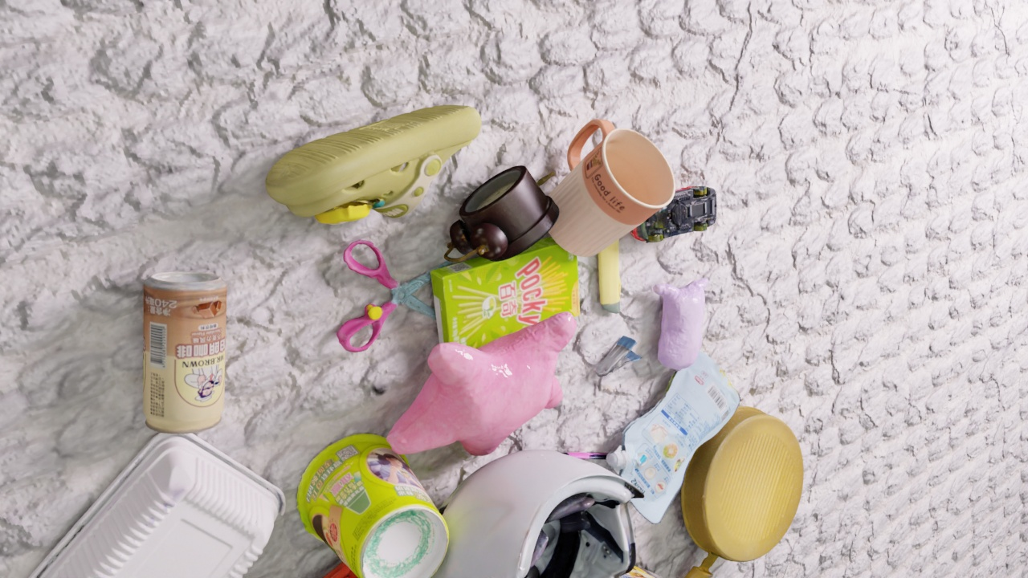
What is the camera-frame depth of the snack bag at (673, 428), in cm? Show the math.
Edge pixels: (721, 371), (631, 503)
Real span parallel to the image plane ~ 18.8 cm
Span in the image = sqrt((721 - 631)**2 + (503 - 371)**2) = 160 px
Focal length ~ 740 px
Distance from the camera = focal length * real span / span in the image = 740 * 18.8 / 160 = 87.0 cm
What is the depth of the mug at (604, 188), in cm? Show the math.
Edge pixels: (594, 119), (594, 254)
Real span parallel to the image plane ~ 13.0 cm
Span in the image = 254 - 119 = 135 px
Distance from the camera = focal length * real span / span in the image = 740 * 13.0 / 135 = 71.3 cm
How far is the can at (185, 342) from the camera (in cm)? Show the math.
Edge pixels: (185, 272), (185, 433)
Real span parallel to the image plane ~ 12.4 cm
Span in the image = 433 - 272 = 161 px
Distance from the camera = focal length * real span / span in the image = 740 * 12.4 / 161 = 57.0 cm
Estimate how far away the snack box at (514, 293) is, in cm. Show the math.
Edge pixels: (434, 314), (578, 274)
Real span parallel to the image plane ~ 14.7 cm
Span in the image = sqrt((578 - 434)**2 + (314 - 274)**2) = 149 px
Distance from the camera = focal length * real span / span in the image = 740 * 14.7 / 149 = 73.0 cm
